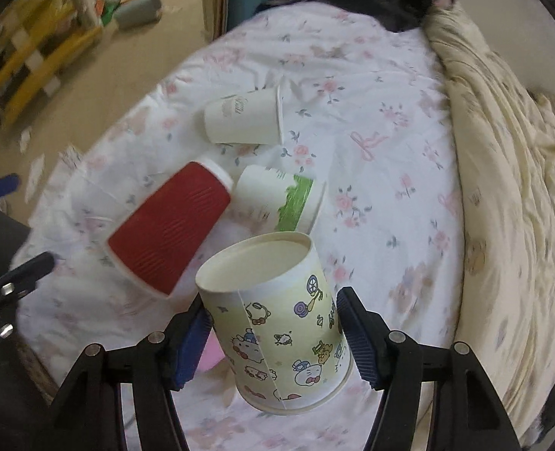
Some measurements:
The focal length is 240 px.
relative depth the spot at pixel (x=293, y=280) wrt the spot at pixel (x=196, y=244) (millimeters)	-131
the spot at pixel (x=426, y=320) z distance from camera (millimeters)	279
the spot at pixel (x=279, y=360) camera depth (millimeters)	88
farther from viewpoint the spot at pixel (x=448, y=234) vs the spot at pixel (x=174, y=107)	spot at pixel (x=448, y=234)
